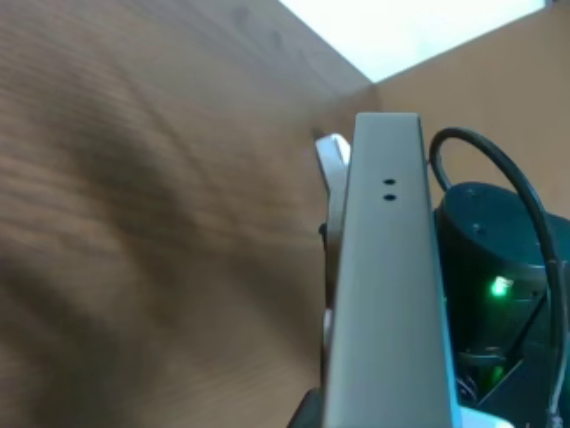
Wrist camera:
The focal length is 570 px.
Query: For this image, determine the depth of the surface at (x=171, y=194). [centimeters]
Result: Approx. 42.2 centimetres.
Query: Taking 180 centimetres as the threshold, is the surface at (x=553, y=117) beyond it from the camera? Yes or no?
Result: No.
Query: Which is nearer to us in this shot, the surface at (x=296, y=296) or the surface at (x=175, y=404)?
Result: The surface at (x=175, y=404).
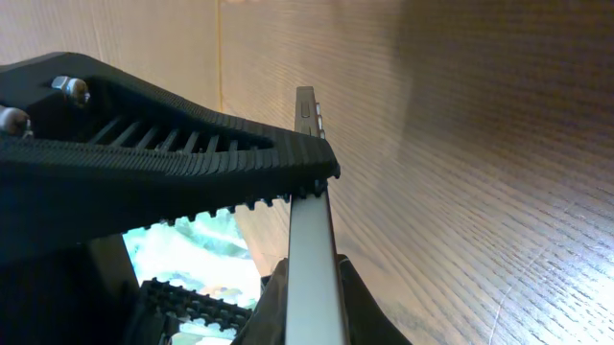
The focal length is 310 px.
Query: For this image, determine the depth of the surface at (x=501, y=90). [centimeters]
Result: Approx. 13.2 centimetres.
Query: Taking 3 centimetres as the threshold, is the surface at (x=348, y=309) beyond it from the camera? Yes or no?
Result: Yes.
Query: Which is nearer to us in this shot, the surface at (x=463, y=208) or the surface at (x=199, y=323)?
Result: The surface at (x=199, y=323).
